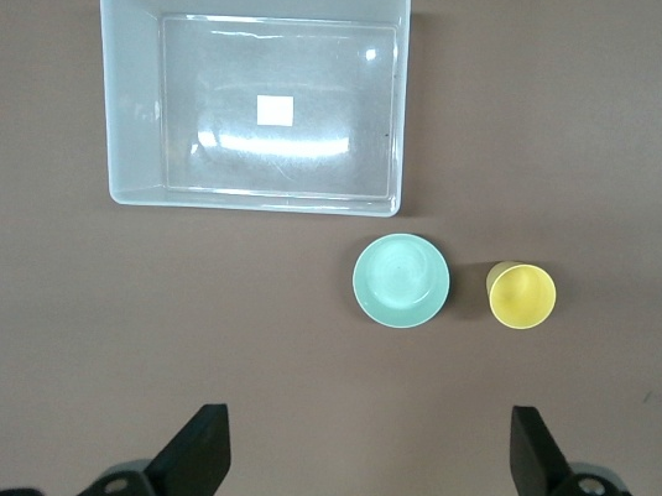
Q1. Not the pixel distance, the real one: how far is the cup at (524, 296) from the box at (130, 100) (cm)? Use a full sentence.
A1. A straight line from the cup at (524, 296) to the box at (130, 100) would be 51.6 cm long.

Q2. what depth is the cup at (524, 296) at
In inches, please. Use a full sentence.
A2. The camera is separated from the cup at (524, 296) by 23.1 in.

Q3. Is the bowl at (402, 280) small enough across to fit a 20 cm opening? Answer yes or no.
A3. yes

